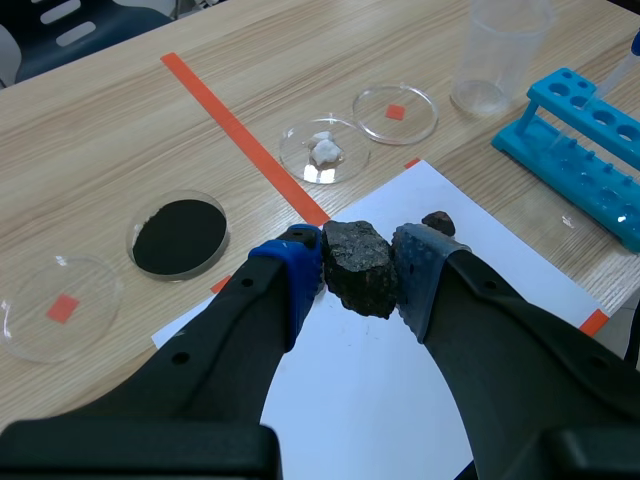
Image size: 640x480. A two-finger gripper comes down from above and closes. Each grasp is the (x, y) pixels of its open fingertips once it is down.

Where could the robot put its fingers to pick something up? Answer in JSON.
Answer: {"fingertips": [[301, 148], [347, 155]]}

